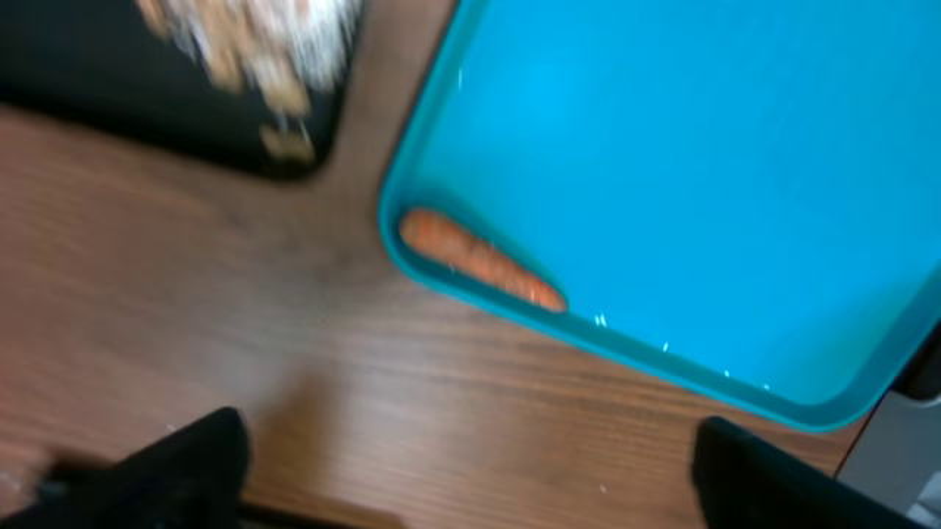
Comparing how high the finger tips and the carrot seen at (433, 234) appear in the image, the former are lower.
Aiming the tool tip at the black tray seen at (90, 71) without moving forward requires 20.1 cm to the left and 5.5 cm up.
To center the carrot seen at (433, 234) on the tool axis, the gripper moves 2.2 cm to the left and 3.2 cm down.
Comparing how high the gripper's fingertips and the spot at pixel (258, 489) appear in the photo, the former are higher.
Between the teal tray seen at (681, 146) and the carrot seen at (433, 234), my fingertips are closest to the carrot.
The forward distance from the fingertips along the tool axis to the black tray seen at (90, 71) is 19.8 cm.
